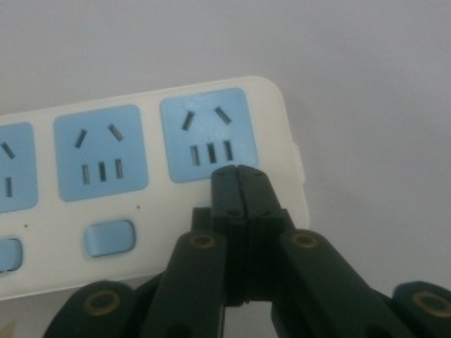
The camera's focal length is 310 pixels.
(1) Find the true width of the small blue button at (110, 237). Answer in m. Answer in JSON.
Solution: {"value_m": 0.01}
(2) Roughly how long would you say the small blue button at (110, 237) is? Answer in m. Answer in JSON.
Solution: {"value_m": 0.02}
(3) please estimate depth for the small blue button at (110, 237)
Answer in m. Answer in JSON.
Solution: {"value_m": 0.11}
